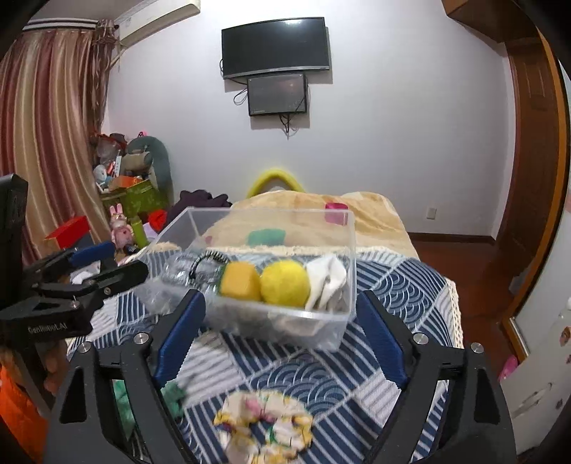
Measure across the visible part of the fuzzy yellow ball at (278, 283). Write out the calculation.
Real size ≈ 4.3 cm
Opposite edges: (260, 283), (309, 283)
Size in pixels = 309 - 260 = 49 px
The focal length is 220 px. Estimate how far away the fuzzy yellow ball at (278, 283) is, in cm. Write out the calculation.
Depth = focal length · real size / size in pixels = 220 · 4.3 / 49 = 19.3 cm
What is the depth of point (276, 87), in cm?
121.0
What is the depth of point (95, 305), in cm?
9.7
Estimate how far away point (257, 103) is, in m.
1.281
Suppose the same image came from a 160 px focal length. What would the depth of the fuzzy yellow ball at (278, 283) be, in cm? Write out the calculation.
Depth = focal length · real size / size in pixels = 160 · 4.3 / 49 = 14.0 cm
